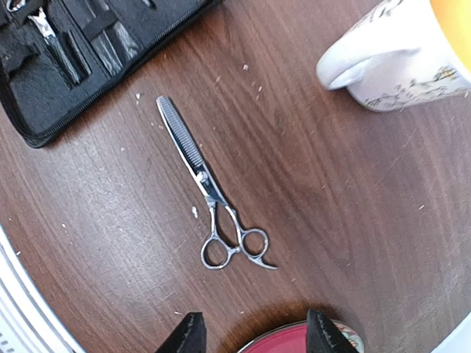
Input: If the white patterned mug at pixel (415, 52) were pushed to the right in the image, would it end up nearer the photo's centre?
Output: No.
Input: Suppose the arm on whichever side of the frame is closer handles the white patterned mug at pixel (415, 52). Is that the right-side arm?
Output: Yes.
